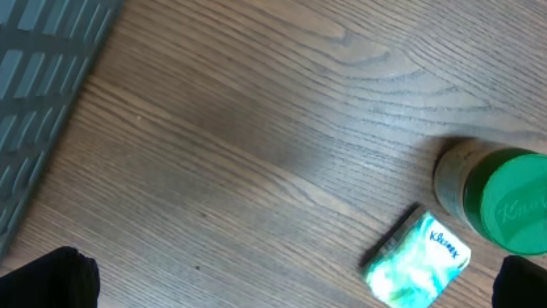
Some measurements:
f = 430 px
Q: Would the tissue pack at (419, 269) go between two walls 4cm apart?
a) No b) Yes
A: a
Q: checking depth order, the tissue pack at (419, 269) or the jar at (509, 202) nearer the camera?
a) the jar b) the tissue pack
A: a
